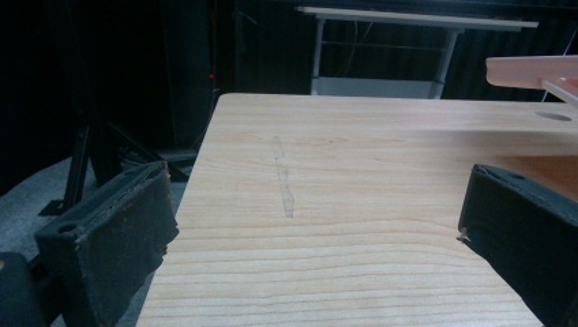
estimated depth of pixel (284, 85):
1.31 m
pixel (196, 128) vs pixel (188, 17) farther:
pixel (196, 128)
camera range to pixel (481, 51):
1.34 m
pixel (196, 126)–pixel (284, 85) distance:
0.44 m
depth of pixel (295, 70):
1.28 m
distance from pixel (295, 70) to pixel (423, 64):
0.58 m
